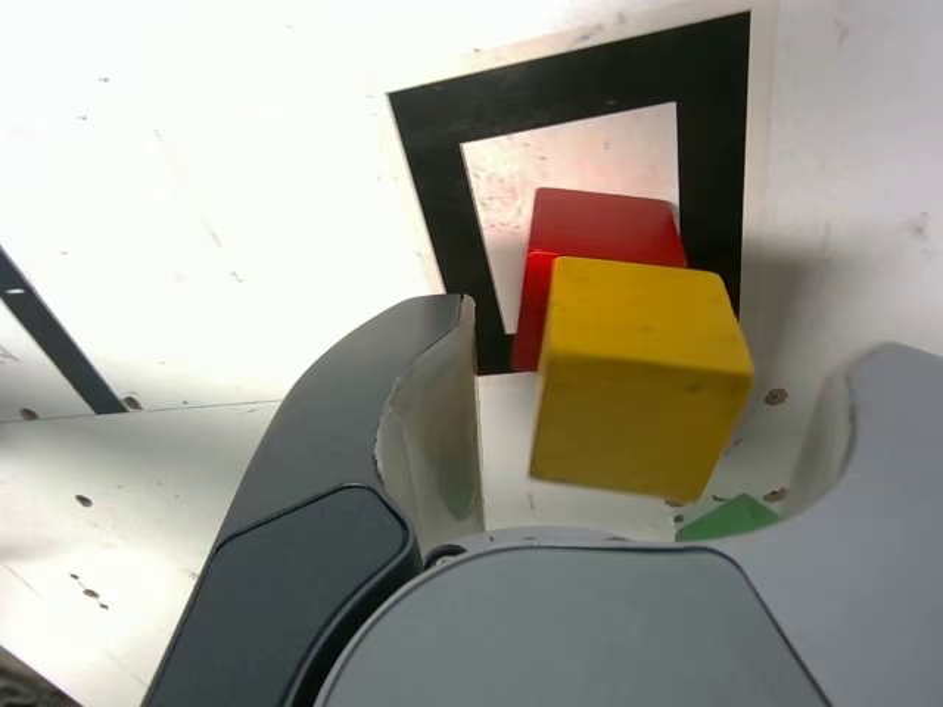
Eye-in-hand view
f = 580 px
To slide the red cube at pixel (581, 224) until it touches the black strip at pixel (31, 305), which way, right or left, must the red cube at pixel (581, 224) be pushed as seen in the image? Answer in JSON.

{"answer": "left"}

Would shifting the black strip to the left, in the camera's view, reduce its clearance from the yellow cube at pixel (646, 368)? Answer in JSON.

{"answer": "no"}

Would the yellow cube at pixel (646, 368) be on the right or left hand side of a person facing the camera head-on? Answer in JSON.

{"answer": "left"}

